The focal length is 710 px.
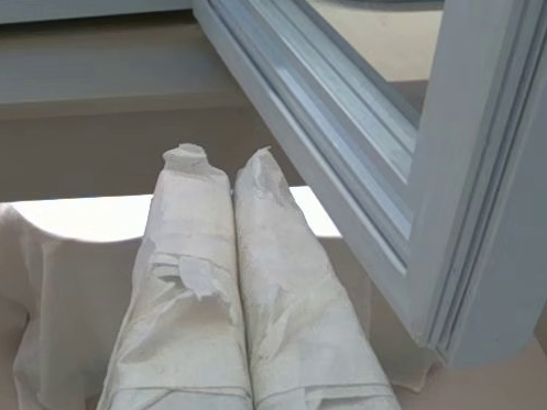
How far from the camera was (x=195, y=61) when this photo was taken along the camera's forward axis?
0.570 m

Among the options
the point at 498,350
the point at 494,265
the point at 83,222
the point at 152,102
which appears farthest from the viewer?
the point at 83,222

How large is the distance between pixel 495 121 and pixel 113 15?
0.450 m

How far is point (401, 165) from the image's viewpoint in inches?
13.84

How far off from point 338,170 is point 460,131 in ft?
0.388

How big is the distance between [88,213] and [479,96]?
615 millimetres

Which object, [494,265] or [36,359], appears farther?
[36,359]

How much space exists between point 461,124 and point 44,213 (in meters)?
0.623

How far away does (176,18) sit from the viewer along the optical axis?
623 mm

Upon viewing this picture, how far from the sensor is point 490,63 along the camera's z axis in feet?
0.791

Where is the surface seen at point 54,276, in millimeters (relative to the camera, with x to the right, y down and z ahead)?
(-253, 82, 793)

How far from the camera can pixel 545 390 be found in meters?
0.965

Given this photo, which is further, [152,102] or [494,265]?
[152,102]

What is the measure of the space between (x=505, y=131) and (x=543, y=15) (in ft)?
0.138

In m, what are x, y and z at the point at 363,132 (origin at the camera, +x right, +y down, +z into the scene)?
(0.043, -0.036, 0.373)

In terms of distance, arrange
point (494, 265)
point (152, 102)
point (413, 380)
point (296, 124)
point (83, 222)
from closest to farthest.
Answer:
point (494, 265)
point (296, 124)
point (152, 102)
point (83, 222)
point (413, 380)

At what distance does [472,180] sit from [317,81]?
160mm

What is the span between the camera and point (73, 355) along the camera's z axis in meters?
0.844

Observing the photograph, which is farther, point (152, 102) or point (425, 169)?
point (152, 102)

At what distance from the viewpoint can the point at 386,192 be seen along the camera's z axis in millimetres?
354

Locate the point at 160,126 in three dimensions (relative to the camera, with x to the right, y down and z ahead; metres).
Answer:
(-0.090, -0.061, 0.555)

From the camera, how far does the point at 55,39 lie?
0.590 m

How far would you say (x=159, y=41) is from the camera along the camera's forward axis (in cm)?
59.3
